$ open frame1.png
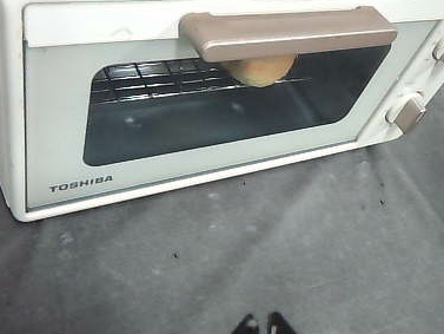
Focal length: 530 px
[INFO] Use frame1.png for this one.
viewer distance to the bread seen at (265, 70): 38.2 centimeters.
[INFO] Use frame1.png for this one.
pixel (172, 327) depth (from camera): 37.6 centimeters.
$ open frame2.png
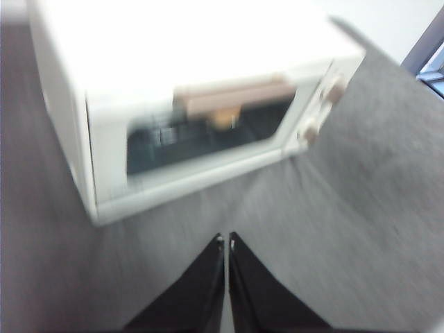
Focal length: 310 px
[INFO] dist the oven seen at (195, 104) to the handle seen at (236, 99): 4.7 centimeters.
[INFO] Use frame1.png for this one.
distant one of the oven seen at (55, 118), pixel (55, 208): Pixel (55, 208).
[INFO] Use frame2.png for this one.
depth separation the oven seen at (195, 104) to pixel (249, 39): 7.4 centimeters.
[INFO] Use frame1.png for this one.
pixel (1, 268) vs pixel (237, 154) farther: Pixel (237, 154).
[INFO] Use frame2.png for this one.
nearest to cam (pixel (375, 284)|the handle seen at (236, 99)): The handle seen at (236, 99).
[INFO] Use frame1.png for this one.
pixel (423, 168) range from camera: 56.4 centimeters.
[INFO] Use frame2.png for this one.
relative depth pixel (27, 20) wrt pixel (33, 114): 14.5 centimeters.
